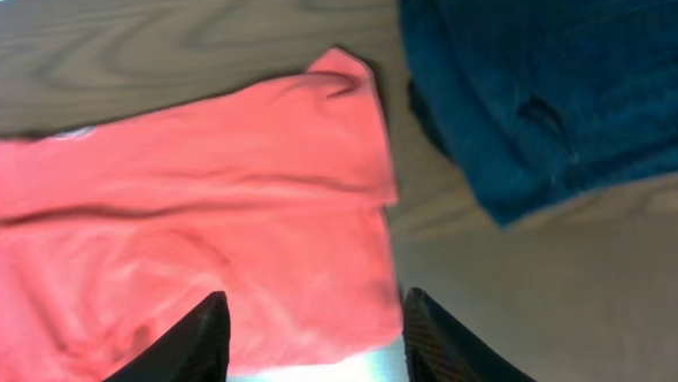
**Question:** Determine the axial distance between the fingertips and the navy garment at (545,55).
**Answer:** 7.9 inches

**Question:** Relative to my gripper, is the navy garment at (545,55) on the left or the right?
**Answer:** right

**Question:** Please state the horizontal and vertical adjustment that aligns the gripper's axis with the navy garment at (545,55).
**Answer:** 6.3 inches to the right; 1.7 inches up

